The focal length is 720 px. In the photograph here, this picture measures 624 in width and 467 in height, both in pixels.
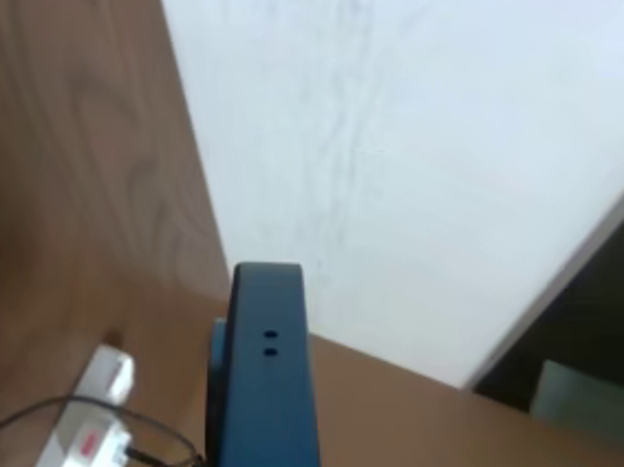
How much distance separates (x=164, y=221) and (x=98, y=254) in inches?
5.03

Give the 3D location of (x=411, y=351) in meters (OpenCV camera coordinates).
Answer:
(0.132, 0.161, 0.983)

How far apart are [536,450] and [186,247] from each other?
0.555 meters

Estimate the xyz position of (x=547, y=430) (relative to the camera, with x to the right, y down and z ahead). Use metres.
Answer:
(0.318, 0.269, 0.991)

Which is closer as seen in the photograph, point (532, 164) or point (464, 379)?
point (532, 164)

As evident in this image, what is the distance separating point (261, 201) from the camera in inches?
29.95

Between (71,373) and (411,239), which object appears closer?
(71,373)

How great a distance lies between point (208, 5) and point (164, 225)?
0.819 feet

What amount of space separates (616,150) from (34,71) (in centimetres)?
37.8

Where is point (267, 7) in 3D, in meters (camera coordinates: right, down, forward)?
(-0.031, -0.153, 0.491)

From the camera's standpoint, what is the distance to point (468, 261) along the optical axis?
707 mm

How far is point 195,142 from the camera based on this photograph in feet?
2.285

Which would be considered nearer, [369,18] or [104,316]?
[369,18]

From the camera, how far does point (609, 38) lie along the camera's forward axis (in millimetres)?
416

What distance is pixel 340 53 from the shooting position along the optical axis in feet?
1.667

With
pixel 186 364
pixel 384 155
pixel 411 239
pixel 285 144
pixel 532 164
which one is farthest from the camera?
pixel 186 364

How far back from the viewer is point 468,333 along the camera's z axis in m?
0.858

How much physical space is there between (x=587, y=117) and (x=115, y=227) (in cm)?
36.3

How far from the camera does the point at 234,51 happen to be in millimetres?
550

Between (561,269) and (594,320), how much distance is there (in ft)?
0.916

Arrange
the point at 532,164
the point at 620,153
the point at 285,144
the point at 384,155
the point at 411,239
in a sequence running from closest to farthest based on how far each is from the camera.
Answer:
the point at 620,153
the point at 532,164
the point at 384,155
the point at 285,144
the point at 411,239

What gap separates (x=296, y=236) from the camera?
80.0 cm

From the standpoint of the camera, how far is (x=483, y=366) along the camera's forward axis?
0.940 m
